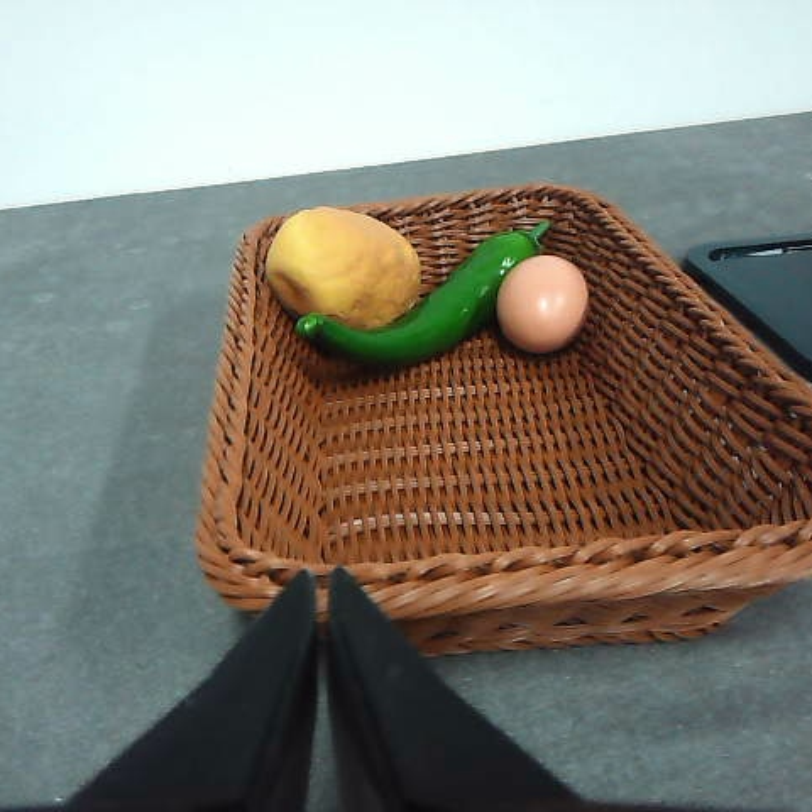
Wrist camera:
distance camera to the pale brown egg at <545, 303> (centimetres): 36.0
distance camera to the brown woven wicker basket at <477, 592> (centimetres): 19.5
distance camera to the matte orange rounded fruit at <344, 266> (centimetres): 34.9
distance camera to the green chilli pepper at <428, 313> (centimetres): 37.9
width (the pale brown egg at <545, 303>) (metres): 0.043
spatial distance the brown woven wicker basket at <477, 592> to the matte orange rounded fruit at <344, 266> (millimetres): 192
